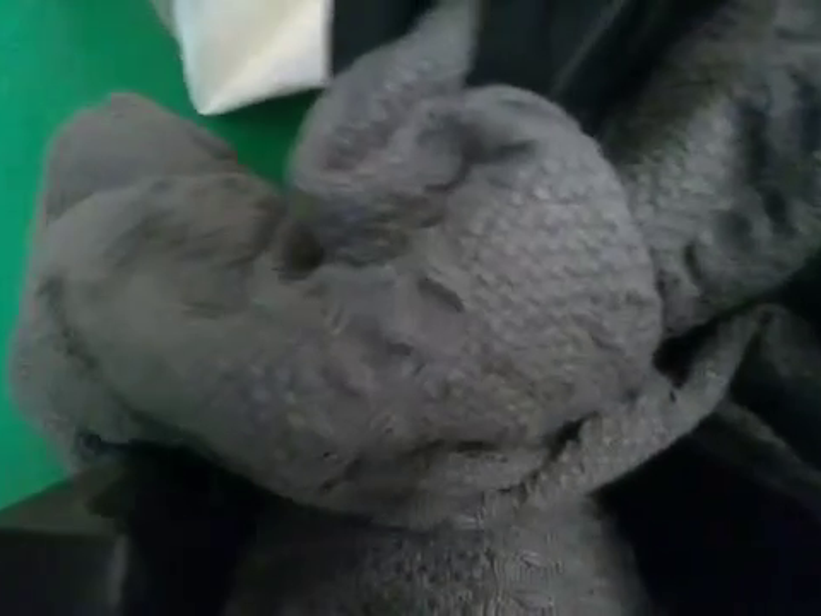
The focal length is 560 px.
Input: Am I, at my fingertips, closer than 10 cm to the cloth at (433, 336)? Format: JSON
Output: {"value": true}
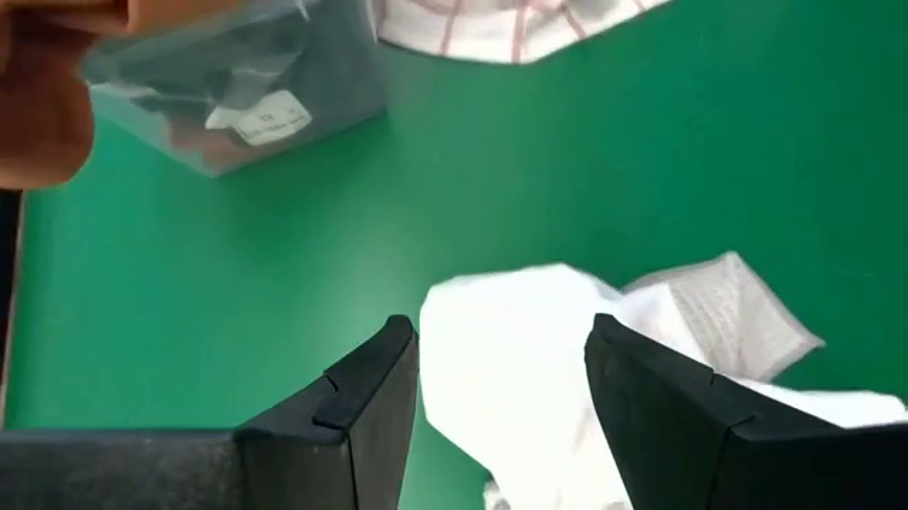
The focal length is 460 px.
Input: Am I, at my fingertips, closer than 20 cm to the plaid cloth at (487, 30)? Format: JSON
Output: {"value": false}
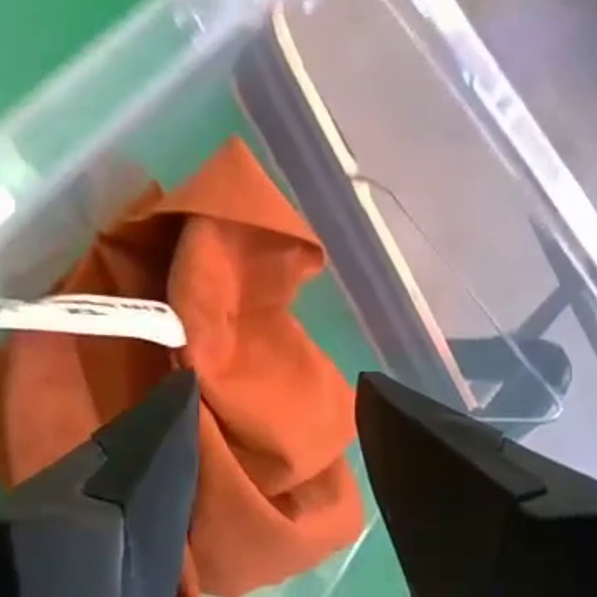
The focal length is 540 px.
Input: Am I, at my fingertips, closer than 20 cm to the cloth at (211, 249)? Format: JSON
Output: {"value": true}
